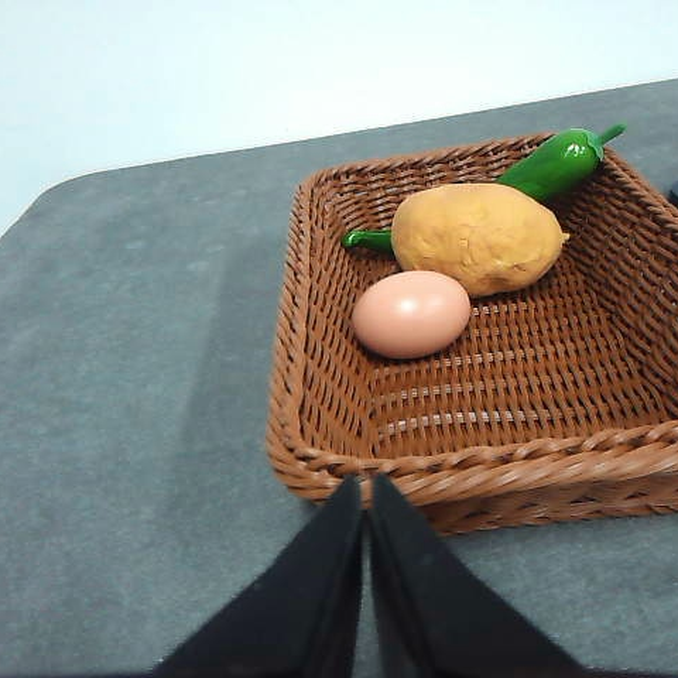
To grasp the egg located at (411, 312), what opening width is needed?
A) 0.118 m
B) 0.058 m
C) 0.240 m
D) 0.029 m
B

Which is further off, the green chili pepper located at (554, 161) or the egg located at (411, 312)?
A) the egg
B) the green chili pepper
B

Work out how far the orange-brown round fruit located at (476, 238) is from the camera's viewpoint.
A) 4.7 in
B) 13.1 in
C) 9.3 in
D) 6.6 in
B

